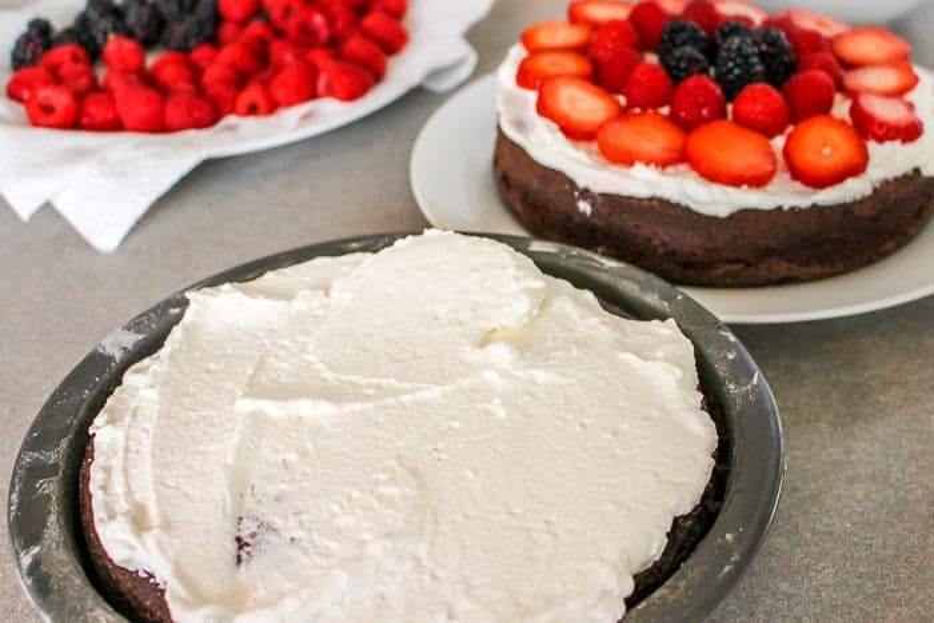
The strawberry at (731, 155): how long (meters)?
About 0.037 m, I think.

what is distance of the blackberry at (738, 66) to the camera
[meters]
Looks like 0.632 m.

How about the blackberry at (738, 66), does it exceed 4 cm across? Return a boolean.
false

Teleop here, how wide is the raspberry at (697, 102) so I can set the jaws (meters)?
Around 0.020 m across.

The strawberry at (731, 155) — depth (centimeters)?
Its depth is about 59.2 cm.

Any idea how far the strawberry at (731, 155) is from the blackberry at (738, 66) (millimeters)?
I get 60 mm.

